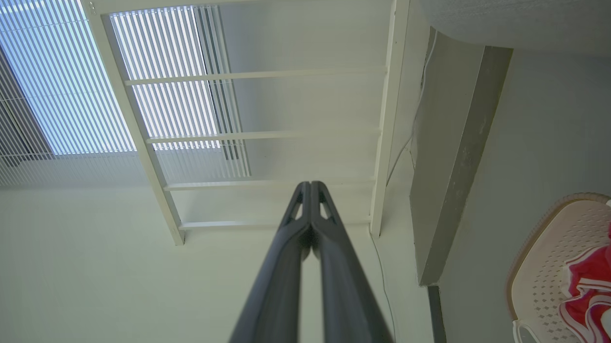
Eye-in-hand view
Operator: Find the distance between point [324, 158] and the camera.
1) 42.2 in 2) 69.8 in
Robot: 1) 42.2 in
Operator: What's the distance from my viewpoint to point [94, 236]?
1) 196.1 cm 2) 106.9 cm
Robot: 2) 106.9 cm
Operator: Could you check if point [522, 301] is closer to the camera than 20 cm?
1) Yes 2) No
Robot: 2) No
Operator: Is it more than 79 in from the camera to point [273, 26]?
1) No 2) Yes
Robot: 1) No
